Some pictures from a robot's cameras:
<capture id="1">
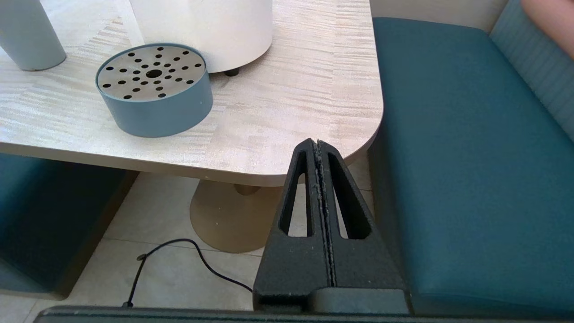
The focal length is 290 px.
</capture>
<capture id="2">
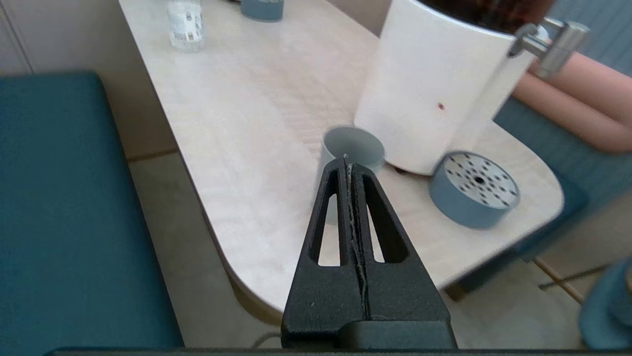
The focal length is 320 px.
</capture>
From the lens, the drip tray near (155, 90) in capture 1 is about 0.309 m away.
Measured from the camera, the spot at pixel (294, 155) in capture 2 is 0.536 m away.
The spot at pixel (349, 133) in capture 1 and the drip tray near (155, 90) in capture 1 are 0.222 m apart.
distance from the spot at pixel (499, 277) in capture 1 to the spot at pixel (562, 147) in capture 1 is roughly 0.492 m
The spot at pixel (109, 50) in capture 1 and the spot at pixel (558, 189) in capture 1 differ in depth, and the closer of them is the spot at pixel (109, 50) in capture 1.
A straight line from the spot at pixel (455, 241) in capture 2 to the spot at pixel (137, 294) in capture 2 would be 0.592 m long.
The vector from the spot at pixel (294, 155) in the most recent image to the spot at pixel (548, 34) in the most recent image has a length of 0.372 m.
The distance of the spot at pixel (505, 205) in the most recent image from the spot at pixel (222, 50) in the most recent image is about 0.679 m.
